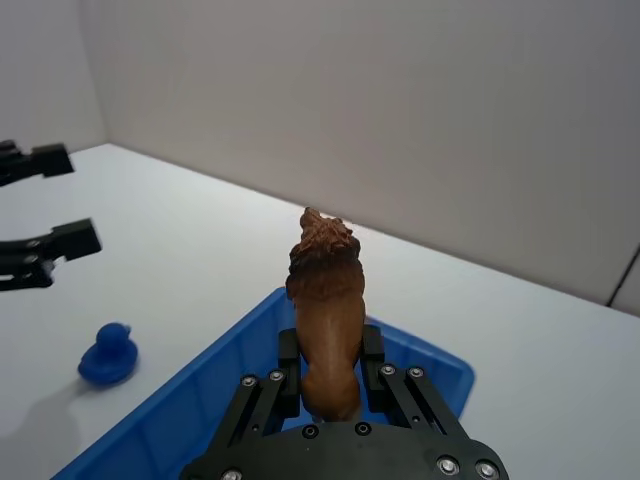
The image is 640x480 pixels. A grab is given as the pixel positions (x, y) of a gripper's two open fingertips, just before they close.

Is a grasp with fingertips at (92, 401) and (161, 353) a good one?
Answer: No

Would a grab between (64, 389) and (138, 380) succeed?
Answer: No

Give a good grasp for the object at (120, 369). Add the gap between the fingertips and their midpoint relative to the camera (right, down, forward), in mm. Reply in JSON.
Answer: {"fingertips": [[74, 384], [142, 339]], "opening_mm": 65, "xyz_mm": [-188, 109, 354]}

